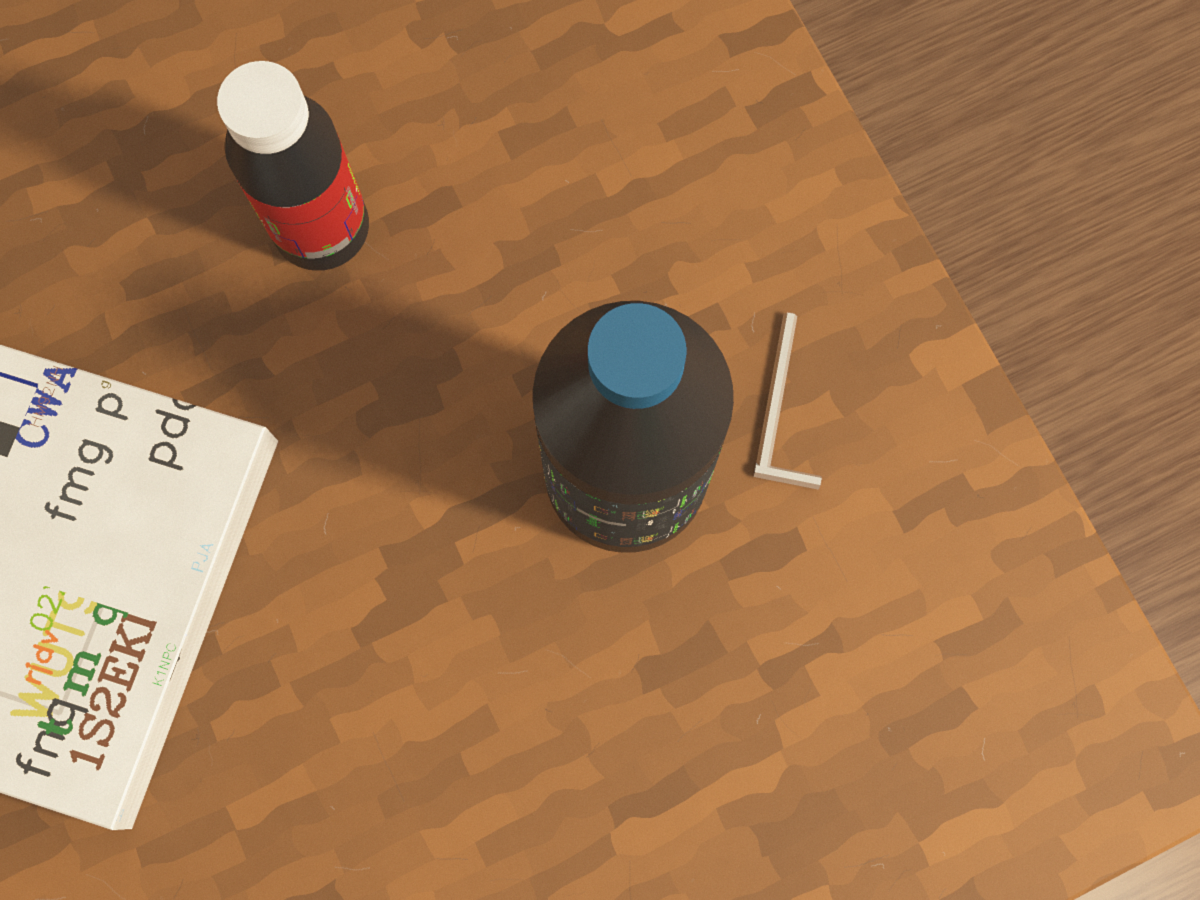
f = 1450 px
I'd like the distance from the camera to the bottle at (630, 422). 461 millimeters.
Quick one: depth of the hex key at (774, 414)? 608 millimeters.
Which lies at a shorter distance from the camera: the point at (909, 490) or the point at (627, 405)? The point at (627, 405).
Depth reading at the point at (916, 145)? 1666 millimeters.
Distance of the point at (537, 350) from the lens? 620 millimeters.
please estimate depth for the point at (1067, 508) 604 millimeters.
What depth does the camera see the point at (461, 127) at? 644 millimeters.
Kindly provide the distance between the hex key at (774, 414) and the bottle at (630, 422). 161 millimeters.
